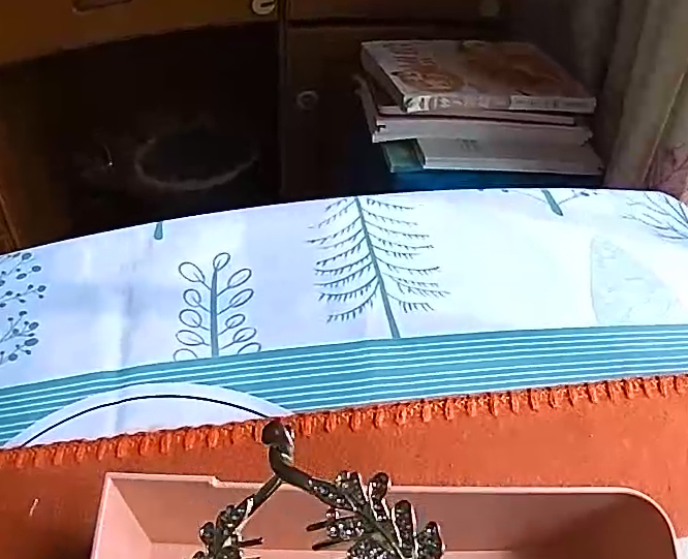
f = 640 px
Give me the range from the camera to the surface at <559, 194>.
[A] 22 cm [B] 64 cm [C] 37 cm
[C]
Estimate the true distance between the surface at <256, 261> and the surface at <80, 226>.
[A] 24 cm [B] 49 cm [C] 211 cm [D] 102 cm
[D]
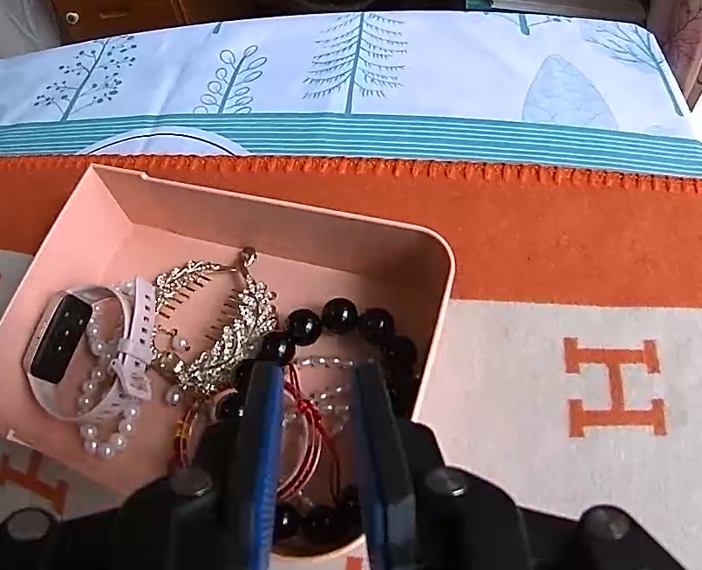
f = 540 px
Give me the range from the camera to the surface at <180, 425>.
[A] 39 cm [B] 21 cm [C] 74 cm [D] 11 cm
[B]
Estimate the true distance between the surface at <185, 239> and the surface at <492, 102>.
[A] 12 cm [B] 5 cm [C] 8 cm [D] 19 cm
[D]
